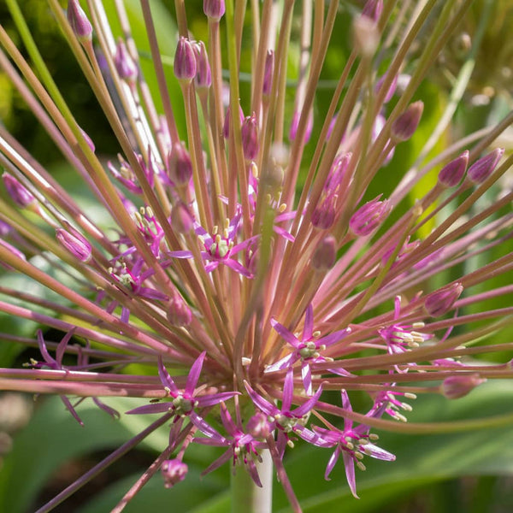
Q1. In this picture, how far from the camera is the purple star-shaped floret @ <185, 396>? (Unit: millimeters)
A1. Approx. 187 mm.

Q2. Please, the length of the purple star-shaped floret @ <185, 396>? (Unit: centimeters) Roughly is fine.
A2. Approx. 2 cm.

